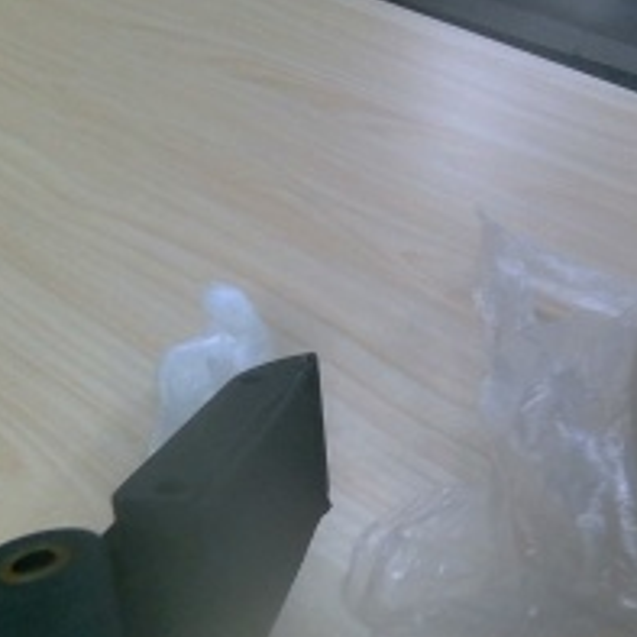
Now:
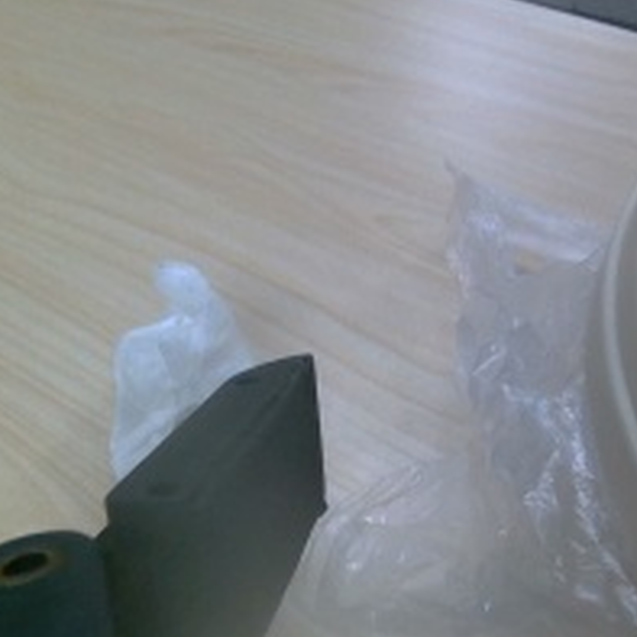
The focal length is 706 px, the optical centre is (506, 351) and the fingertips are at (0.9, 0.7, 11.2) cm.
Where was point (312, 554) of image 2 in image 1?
[353, 562]
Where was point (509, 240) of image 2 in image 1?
[530, 285]
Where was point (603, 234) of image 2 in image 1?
[615, 284]
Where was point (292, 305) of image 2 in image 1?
[320, 330]
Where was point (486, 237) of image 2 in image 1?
[509, 280]
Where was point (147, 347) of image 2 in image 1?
[190, 362]
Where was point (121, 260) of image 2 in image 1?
[159, 276]
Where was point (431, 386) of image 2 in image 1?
[450, 415]
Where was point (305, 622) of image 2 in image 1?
[352, 624]
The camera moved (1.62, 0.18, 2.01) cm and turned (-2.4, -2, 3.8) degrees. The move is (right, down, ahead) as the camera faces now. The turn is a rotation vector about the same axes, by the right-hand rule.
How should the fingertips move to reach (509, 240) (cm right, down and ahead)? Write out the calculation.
Same point in image 1: (530, 285)
Lens distortion: small
Without the rotation = (530, 285) rotated by (2.4, 2, -3.8) degrees = (549, 253)
Shift in x = 549 − 509 = 40 px
Pixels from centre = 549 − 506 = 43 px
Depth = (focal length × move right − pixels from centre × move ahead) / shift = (706 × 1.62 − 43 × 2.01) / 40 = (1143.72 − 86.43) / 40 = 1057.29 / 40 = 26.4 cm
Right of the camera = (x − centre x) × depth / focal length = (509 − 506) × 26.4 / 706 = 0.1 cm
Down from the camera = (y − centre y) × depth / focal length = (240 − 351) × 26.4 / 706 = -4.2 cm
Offset = (right, down, depth) − fingertips = (0.1, -4.2, 26.4) − (0.9, 0.7, 11.2) = (-0.8, -4.9, 15.2) cm
Is that point where the fingertips would close? no
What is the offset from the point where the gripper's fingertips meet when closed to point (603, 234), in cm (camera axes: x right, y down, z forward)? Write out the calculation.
Same point in image 1: (615, 284)
Lens distortion: small
Without the rotation = (615, 284) rotated by (2.4, 2, -3.8) degrees = (635, 246)
Shift in x = 635 − 603 = 32 px
Pixels from centre = 635 − 506 = 129 px
Depth = (focal length × move right − pixels from centre × move ahead) / shift = (706 × 1.62 − 129 × 2.01) / 32 = (1143.72 − 259.29) / 32 = 884.43 / 32 = 27.6 cm
Right of the camera = (x − centre x) × depth / focal length = (603 − 506) × 27.6 / 706 = 3.8 cm
Down from the camera = (y − centre y) × depth / focal length = (234 − 351) × 27.6 / 706 = -4.6 cm
Offset = (right, down, depth) − fingertips = (3.8, -4.6, 27.6) − (0.9, 0.7, 11.2) = (2.9, -5.3, 16.4) cm
Is that point where the fingertips would close? no
